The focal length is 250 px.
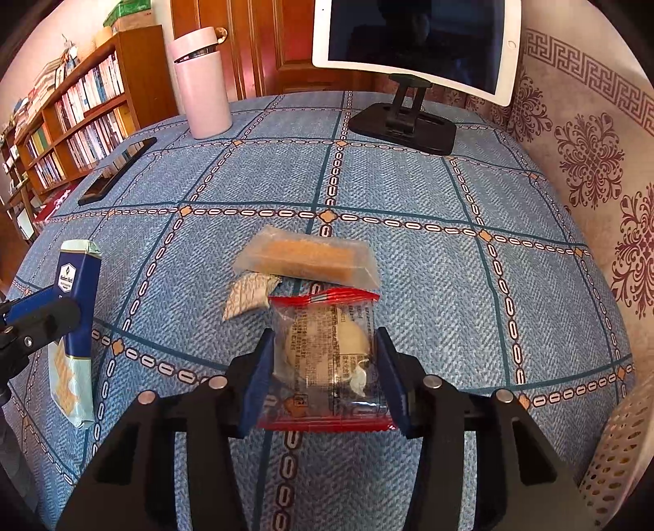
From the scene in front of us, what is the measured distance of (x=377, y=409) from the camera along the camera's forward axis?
9.4 centimetres

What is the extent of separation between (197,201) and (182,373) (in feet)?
0.502

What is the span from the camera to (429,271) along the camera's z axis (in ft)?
0.497

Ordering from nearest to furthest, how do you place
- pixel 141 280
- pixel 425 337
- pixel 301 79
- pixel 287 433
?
1. pixel 287 433
2. pixel 425 337
3. pixel 141 280
4. pixel 301 79

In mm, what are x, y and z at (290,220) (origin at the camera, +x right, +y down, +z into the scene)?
(-25, -36, 180)

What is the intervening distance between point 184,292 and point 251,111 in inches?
13.51

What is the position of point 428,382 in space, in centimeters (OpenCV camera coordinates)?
(3.5, 3.8, 7.3)

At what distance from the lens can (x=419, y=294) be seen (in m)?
0.141

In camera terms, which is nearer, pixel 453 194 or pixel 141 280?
pixel 141 280

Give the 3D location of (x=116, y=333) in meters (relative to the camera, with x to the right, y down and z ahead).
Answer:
(-0.144, 0.044, 0.125)

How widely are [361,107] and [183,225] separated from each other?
0.321m

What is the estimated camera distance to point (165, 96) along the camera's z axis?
0.664 m

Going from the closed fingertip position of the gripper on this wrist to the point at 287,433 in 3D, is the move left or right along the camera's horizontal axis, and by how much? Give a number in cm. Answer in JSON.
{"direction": "left", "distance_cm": 1.9}

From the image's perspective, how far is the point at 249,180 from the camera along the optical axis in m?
0.217

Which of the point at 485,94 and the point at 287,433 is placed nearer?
the point at 287,433

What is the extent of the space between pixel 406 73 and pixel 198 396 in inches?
12.58

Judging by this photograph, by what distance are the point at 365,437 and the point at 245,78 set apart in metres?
1.029

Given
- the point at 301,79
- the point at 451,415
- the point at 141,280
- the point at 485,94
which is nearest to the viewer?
the point at 451,415

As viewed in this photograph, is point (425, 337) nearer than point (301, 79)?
Yes

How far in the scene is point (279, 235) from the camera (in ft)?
0.488

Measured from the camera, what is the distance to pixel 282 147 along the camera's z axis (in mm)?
250

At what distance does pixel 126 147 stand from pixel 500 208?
0.603 meters

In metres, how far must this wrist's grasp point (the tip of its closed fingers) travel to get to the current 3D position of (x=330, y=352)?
0.022

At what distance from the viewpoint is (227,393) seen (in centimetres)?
7.0

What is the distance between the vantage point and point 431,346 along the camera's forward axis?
12.2 centimetres

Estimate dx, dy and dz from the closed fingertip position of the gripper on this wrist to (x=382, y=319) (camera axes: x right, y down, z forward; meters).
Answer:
(0.030, -0.009, 0.003)

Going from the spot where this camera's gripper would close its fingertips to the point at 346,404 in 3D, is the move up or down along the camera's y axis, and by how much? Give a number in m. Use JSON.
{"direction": "down", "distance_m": 0.020}
